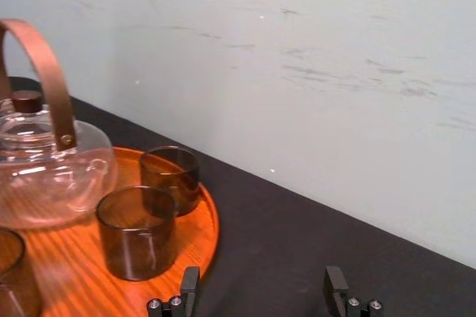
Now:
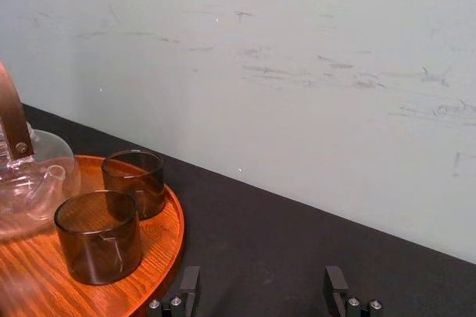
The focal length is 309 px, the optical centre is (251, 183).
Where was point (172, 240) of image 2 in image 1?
[205, 239]
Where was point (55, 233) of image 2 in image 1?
[91, 224]
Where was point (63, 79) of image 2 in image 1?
[101, 69]
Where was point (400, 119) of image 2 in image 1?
[450, 130]
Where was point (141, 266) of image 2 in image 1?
[175, 265]
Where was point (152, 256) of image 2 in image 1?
[185, 255]
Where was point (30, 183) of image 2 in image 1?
[70, 173]
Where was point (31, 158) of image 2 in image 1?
[74, 149]
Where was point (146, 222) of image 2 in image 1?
[180, 219]
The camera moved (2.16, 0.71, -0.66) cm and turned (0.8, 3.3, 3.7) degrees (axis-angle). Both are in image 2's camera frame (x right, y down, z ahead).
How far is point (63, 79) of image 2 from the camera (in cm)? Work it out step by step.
Match in image 1: (101, 69)
Lens distortion: small
Corrected for the turn = (101, 69) rotated by (-0.8, -3.3, -3.7) degrees = (72, 81)
Shift in x = 72 - 63 = 9 px, too small to triangulate
Depth by eye: about 59.7 cm
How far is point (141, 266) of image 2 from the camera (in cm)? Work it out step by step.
Match in image 1: (175, 265)
Lens distortion: small
Corrected for the turn = (175, 265) rotated by (-0.8, -3.3, -3.7) degrees = (161, 276)
Shift in x = 161 - 141 = 20 px
Pixels from centre = 161 - 251 = -90 px
Depth = (focal length * move right - pixels from centre * move ahead) / shift = (309 * 2.16 - (-90) * (-0.66)) / 20 = (667.44 - 59.4) / 20 = 608.04 / 20 = 30.4 cm
